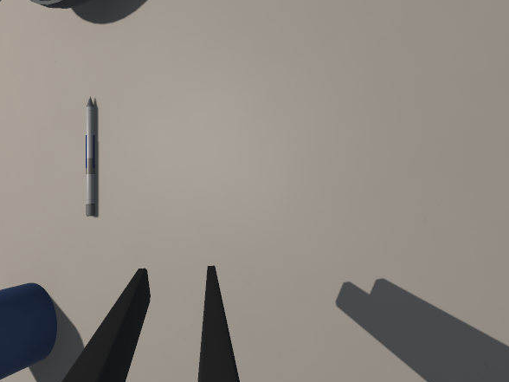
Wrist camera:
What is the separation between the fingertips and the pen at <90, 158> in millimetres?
About 186 mm.

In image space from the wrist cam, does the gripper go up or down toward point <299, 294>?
Camera frame says down.

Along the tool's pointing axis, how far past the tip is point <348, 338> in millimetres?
About 35 mm.

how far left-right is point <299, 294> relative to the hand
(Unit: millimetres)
63 mm to the right, roughly.

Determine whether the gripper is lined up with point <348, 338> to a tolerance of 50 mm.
no

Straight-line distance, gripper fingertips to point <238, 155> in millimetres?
Approximately 110 mm.

